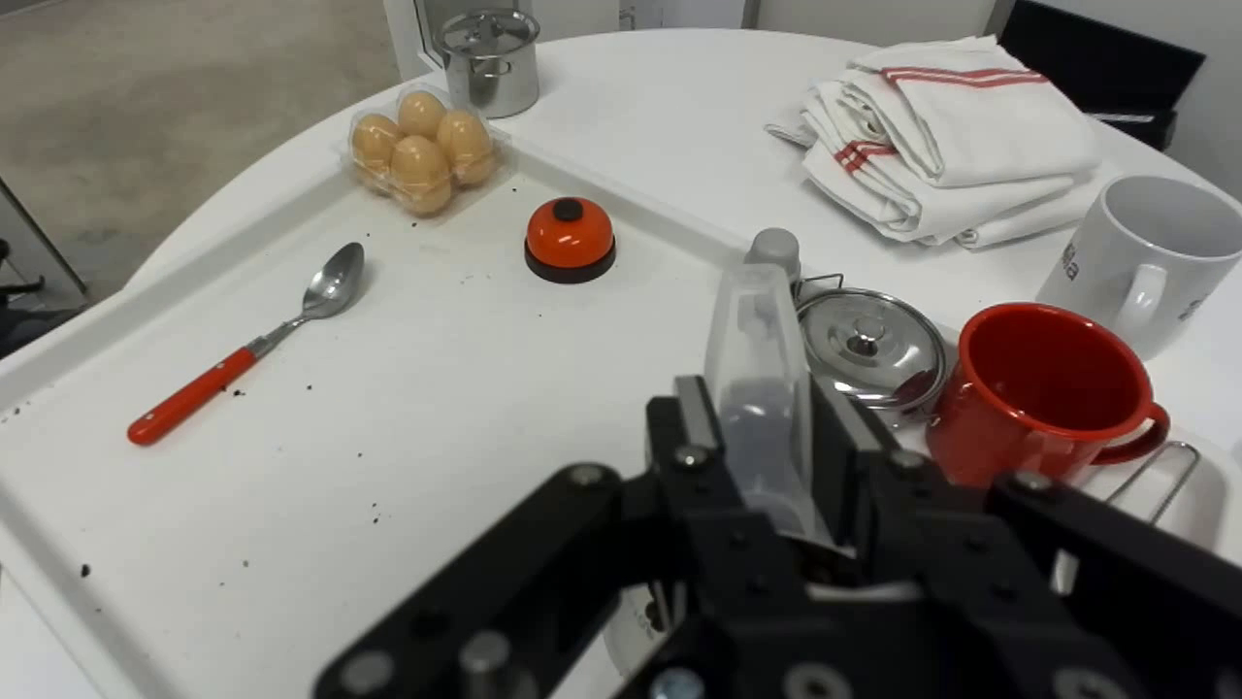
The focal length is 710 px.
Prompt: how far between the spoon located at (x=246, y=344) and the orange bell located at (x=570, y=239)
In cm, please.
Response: 23.7 cm

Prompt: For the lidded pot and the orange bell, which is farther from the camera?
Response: the orange bell

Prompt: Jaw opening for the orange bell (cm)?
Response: 6.5 cm

